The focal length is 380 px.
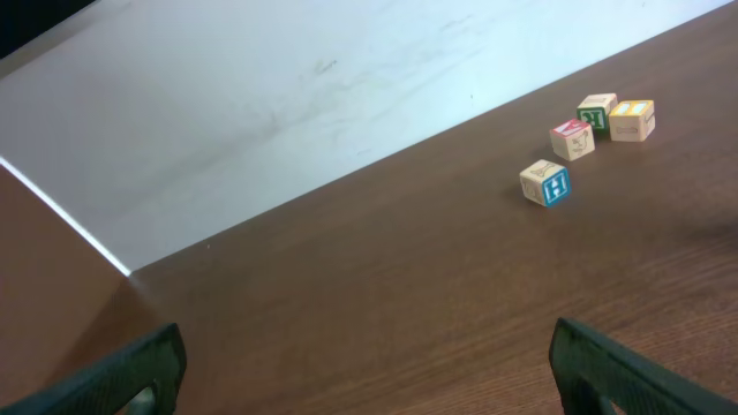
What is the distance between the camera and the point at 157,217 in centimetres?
65.5

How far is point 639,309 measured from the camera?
0.24 m

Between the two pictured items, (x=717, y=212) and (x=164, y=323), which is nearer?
(x=717, y=212)

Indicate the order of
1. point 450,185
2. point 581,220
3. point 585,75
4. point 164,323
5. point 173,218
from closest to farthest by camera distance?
point 581,220
point 450,185
point 164,323
point 585,75
point 173,218

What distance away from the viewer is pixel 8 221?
55.4 centimetres

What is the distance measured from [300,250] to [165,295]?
243mm

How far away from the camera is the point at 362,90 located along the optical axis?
0.57m

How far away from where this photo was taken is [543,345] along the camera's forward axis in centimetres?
25.2

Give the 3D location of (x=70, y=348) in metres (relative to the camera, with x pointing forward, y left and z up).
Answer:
(0.559, 0.452, -0.212)

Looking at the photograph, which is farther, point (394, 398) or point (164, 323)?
point (164, 323)

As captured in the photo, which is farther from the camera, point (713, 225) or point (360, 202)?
point (360, 202)

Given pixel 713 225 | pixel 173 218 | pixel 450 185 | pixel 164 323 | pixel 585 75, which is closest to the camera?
pixel 713 225

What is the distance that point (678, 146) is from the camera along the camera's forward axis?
346mm

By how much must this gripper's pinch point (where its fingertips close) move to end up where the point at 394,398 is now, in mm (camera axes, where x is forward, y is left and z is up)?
(173, -19, -103)

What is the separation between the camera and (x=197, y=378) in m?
0.38

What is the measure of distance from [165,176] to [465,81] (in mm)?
508

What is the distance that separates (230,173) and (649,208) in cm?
56.5

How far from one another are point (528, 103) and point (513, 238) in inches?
11.83

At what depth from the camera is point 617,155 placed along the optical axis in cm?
37.5

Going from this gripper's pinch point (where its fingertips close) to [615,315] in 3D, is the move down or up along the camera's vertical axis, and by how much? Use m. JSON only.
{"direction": "down", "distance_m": 0.038}

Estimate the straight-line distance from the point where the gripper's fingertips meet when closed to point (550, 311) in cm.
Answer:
22.3

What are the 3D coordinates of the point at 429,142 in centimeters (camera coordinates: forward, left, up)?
(59.6, -9.4, 10.5)

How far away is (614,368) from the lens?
2.81 inches

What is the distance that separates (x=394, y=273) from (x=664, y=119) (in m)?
0.33

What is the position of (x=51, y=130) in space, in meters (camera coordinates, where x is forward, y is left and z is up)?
(0.572, 0.493, 0.120)

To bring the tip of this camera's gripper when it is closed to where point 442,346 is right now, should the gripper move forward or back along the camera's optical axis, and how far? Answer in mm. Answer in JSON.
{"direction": "forward", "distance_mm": 191}

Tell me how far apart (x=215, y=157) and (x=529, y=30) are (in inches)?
20.42
